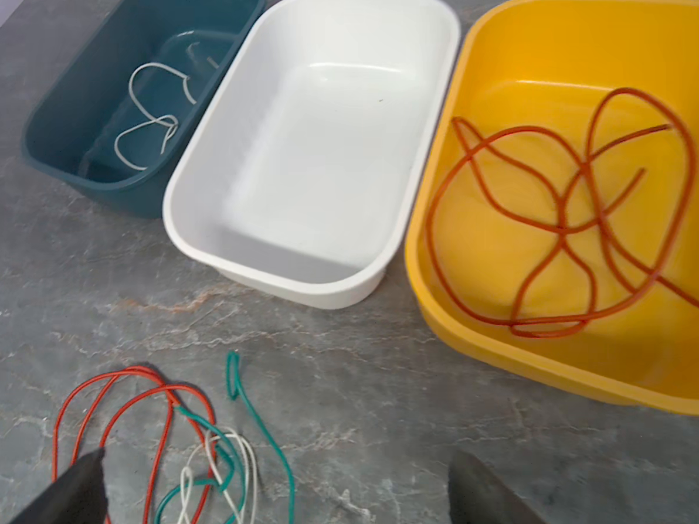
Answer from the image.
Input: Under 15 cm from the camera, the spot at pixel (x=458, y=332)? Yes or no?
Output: No
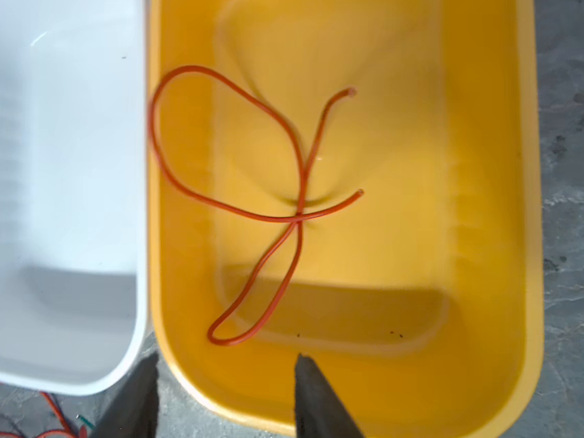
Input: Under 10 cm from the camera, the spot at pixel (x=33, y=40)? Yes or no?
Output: No
